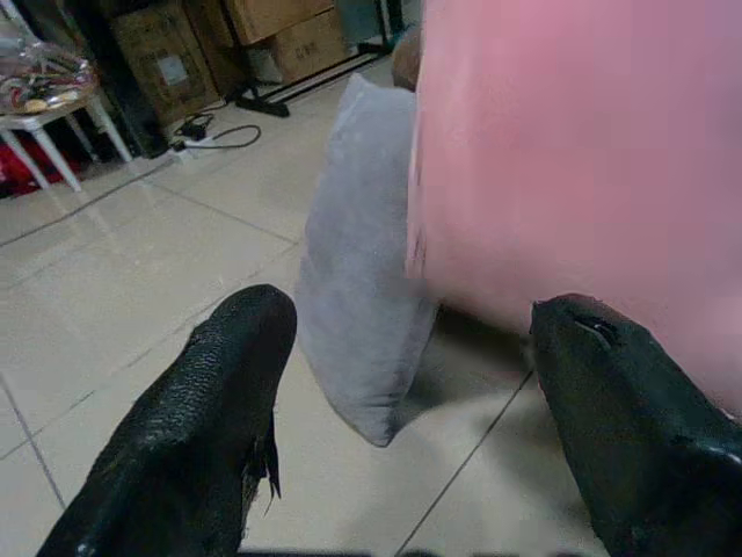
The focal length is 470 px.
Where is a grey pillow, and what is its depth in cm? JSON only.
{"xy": [358, 261], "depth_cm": 51.4}
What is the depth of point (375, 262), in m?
0.502
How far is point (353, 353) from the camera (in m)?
0.564
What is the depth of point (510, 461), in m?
0.545
